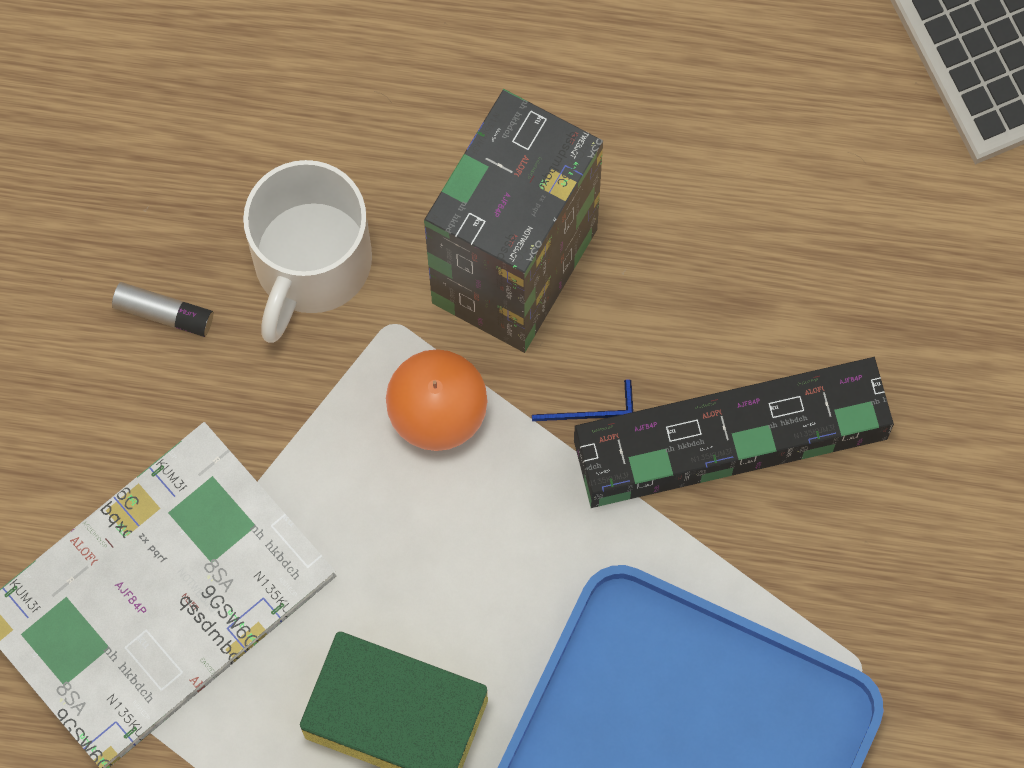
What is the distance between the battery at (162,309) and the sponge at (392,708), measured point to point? 0.31m
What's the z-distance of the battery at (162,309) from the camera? 1.98m
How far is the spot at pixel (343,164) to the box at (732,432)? 0.33m
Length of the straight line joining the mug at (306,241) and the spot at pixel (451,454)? 0.18m
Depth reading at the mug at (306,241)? 2.00m
